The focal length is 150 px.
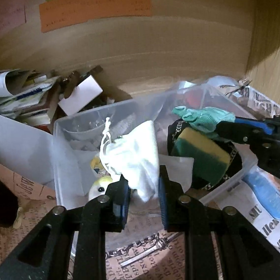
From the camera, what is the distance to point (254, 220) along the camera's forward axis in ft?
0.44

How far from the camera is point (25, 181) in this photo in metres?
0.14

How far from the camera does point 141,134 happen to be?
12.3 centimetres

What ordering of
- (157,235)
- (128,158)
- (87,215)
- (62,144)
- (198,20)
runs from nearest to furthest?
(87,215) → (128,158) → (157,235) → (62,144) → (198,20)

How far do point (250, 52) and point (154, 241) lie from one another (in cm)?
50.9

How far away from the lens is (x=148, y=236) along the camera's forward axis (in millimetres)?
144

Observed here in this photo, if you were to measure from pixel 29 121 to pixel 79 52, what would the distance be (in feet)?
0.50

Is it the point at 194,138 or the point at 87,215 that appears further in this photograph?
the point at 194,138

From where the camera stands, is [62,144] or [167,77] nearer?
[62,144]

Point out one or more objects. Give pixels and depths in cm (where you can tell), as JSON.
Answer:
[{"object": "yellow-green sponge", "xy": [202, 155], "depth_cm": 14.9}, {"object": "glove", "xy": [204, 118], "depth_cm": 15.2}, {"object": "clear plastic bin", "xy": [64, 130]}, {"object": "white drawstring cloth pouch", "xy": [131, 156], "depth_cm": 11.2}, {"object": "white box", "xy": [80, 95], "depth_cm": 21.7}, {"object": "small yellow-white plush toy", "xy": [100, 187], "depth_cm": 14.9}]

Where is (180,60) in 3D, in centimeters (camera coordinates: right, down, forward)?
(9.0, -17.7, 29.5)

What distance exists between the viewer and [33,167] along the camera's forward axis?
0.17 meters

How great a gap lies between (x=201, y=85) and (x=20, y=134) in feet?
0.96

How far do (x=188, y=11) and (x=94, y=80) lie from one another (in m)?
0.24

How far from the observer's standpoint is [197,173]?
0.16 meters

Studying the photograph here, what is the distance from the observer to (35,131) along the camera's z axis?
0.17 m

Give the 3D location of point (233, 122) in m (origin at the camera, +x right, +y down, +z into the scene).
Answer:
(0.094, -0.017, 0.131)

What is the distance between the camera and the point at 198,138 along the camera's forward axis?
0.503 ft
